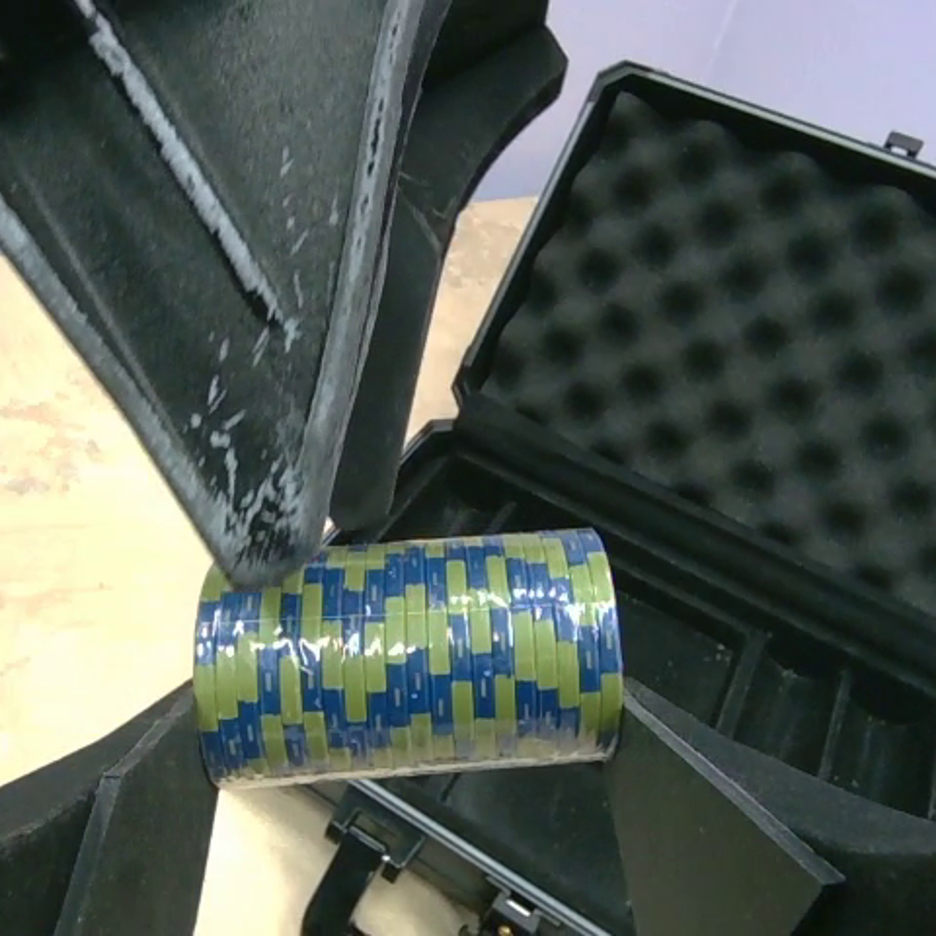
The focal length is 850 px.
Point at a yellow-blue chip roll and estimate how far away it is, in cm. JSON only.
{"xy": [422, 662], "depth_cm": 12.9}
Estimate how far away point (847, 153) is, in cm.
43.1
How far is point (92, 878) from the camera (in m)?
0.080
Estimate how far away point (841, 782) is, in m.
0.405
